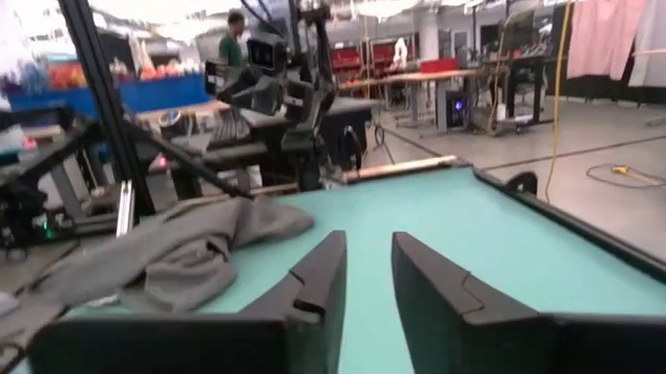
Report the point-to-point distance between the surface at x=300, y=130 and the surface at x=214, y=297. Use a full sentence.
The 3D distance between the surface at x=300, y=130 and the surface at x=214, y=297 comes to 383 millimetres.
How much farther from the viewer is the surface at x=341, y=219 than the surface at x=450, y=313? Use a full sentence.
Subtracting the depth of the surface at x=450, y=313 from that of the surface at x=341, y=219 gives 575 millimetres.
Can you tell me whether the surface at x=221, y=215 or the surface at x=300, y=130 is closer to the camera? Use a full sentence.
Checking the surface at x=221, y=215 against the surface at x=300, y=130, the one with less depth is the surface at x=221, y=215.
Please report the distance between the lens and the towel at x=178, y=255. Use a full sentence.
The towel at x=178, y=255 is at a depth of 494 millimetres.
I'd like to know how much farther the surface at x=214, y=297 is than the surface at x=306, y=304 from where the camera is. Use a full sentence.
Compared with the surface at x=306, y=304, the surface at x=214, y=297 is farther from the lens by 403 millimetres.
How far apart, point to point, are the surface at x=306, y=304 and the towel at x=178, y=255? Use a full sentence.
A string stretched from the surface at x=306, y=304 to the towel at x=178, y=255 would measure 494 millimetres.
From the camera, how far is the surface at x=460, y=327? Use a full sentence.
The surface at x=460, y=327 sits 61 millimetres from the camera.
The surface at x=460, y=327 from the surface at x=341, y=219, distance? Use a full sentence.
A string stretched from the surface at x=460, y=327 to the surface at x=341, y=219 would measure 580 millimetres.
